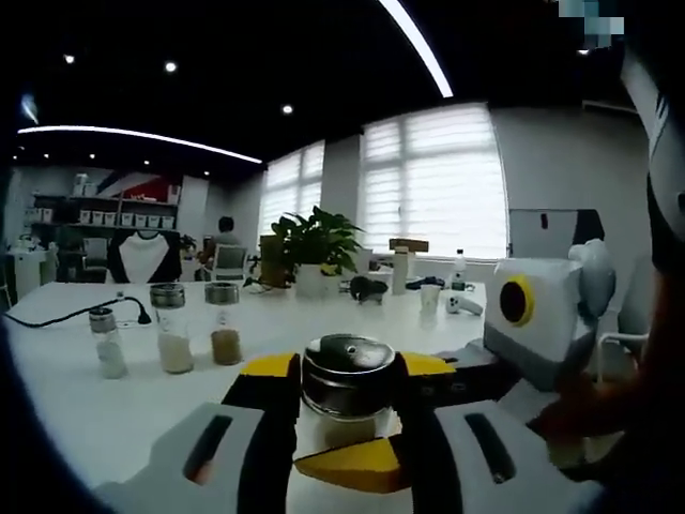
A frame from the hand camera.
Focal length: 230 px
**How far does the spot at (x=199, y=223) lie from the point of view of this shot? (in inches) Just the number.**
164.8

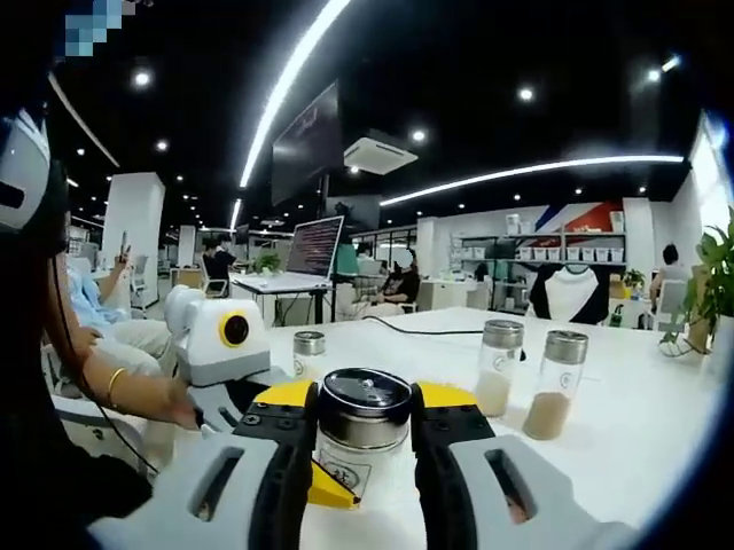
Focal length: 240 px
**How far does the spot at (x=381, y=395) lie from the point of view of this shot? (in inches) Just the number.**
3.8

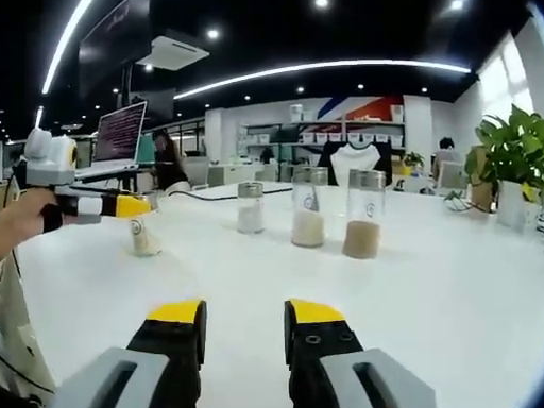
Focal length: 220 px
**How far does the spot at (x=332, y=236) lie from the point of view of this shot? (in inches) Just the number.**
15.5

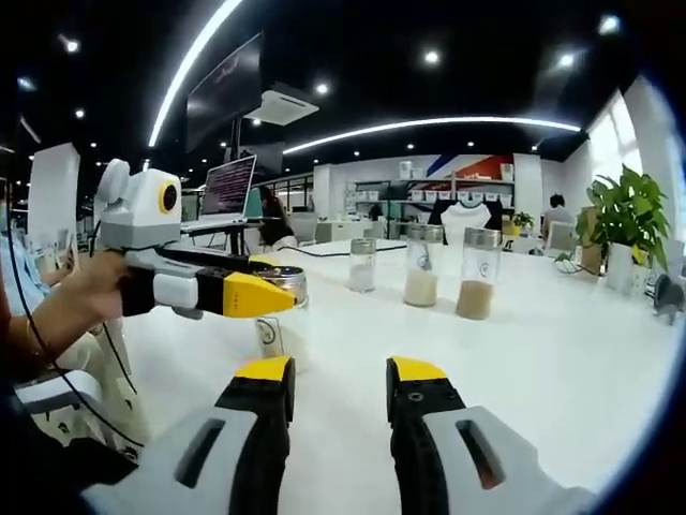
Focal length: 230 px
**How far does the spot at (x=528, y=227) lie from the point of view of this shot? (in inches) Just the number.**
85.2

